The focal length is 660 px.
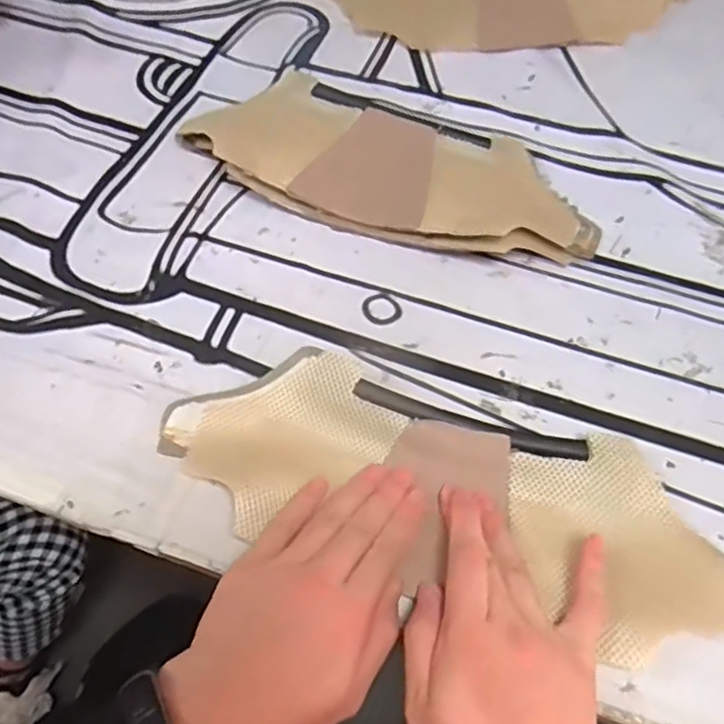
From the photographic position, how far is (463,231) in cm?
50.9

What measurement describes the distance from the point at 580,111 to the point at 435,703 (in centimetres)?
54.3

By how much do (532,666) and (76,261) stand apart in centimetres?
42.9

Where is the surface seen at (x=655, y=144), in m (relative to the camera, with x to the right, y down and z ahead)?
(0.272, -0.202, 0.612)

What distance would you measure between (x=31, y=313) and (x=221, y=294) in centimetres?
14.0

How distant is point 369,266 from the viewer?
1.757ft

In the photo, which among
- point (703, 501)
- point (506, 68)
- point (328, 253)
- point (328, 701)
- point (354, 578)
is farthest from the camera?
point (506, 68)

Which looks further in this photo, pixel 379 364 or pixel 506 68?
pixel 506 68

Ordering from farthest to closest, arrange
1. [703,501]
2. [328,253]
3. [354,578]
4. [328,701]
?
[328,253]
[703,501]
[354,578]
[328,701]

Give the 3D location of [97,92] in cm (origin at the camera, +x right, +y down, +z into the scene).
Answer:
(-24.8, -25.3, 61.9)

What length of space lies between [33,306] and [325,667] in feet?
1.12

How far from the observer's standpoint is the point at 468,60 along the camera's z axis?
672mm

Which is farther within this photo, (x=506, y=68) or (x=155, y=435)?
(x=506, y=68)

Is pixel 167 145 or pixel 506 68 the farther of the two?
pixel 506 68

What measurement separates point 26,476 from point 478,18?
604mm

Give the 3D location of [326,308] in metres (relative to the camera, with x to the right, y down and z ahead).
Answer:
(-0.027, -0.041, 0.507)

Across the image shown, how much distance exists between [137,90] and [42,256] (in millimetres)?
204

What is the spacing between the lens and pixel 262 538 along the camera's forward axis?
38.1 centimetres

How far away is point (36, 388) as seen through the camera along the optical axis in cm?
45.5

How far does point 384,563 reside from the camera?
0.38 metres

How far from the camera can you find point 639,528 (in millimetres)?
410

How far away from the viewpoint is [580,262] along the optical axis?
0.54 m

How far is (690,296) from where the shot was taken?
1.727 feet
